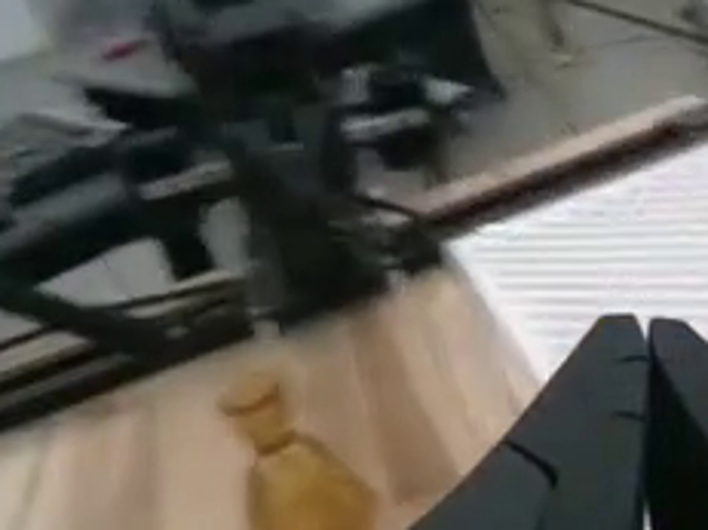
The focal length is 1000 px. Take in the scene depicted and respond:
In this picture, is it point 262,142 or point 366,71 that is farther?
point 366,71

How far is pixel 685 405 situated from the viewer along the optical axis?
80mm

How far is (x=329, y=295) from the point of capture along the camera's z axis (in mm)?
810

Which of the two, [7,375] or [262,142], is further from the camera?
[7,375]

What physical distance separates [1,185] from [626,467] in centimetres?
116.9

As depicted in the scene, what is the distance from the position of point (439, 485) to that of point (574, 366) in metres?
0.478

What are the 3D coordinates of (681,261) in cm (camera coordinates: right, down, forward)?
(13.1, -0.1, 38.8)

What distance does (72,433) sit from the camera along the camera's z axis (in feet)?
2.525

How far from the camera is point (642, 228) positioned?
426 millimetres

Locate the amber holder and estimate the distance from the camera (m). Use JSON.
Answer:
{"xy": [295, 491], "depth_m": 0.538}

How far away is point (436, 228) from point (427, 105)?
0.759ft

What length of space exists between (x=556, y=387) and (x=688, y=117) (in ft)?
2.760

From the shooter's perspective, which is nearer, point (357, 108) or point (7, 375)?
point (357, 108)

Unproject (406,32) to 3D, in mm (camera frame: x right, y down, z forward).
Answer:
(65, -284, 1220)

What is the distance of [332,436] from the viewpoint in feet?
2.100

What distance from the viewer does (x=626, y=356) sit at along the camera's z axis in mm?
90

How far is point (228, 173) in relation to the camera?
1.980 feet

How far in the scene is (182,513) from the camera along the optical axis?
0.623 m
